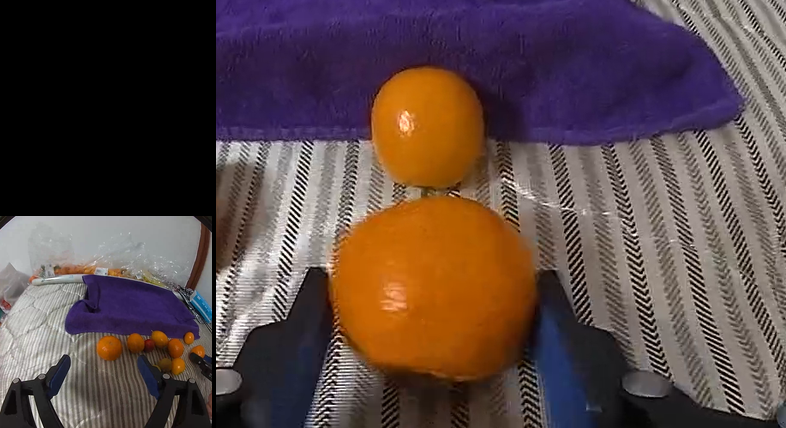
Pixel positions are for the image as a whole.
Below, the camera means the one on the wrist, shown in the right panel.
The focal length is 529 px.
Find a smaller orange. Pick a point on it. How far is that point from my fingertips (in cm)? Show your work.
Where the fingertips would meet: pixel (437, 293), depth: about 12.9 cm
Smaller orange: pixel (429, 126), depth: about 13.6 cm
Forward = object depth - fingertip depth = 13.6 - 12.9 = 0.7 cm
Right of the fingertips: about -0.2 cm
Down from the fingertips: about -4.2 cm
Distance = sqrt(forward^2 + right^2 + down^2) = sqrt(0.7^2 + (-0.2)^2 + (-4.2)^2) = 4.3 cm
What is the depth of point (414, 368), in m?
0.094
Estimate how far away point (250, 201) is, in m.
0.159
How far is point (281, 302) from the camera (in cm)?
13.5
